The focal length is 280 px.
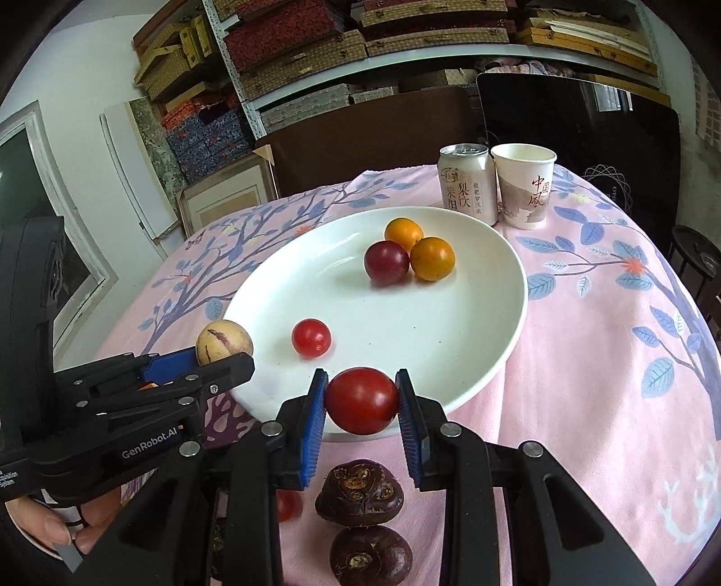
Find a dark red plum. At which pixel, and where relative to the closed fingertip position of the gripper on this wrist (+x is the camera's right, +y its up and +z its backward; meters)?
[386, 263], offset (0.019, 0.073, -0.096)

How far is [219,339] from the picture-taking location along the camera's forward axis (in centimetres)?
15.1

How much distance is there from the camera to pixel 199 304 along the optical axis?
0.332 m

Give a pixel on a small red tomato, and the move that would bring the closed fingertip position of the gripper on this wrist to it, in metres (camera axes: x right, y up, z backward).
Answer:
[311, 337], offset (-0.037, 0.015, -0.065)

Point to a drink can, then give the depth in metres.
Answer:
(469,183), 0.243 metres

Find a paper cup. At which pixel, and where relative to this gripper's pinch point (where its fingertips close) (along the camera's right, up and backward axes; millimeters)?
(525, 185), offset (159, 156, -90)

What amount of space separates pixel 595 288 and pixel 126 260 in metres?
1.589

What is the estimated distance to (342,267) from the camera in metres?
0.286

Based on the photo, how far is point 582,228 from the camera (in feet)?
0.719

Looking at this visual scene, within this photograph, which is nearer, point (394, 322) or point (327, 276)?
point (394, 322)

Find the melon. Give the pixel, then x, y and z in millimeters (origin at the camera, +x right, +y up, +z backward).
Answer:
(223, 341), at (-83, -21, -151)

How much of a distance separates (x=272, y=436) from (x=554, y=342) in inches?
7.17

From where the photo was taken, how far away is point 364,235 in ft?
0.996

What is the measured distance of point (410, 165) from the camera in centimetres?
94.5

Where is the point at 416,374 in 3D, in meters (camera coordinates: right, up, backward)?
(0.035, -0.043, -0.175)

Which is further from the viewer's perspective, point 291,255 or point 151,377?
point 291,255

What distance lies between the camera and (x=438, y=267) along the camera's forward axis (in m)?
0.213

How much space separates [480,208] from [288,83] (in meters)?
1.027

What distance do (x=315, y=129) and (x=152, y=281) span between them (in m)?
0.833

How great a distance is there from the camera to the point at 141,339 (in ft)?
1.067

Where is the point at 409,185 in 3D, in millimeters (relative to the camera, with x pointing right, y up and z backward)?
(76, 195, -410)
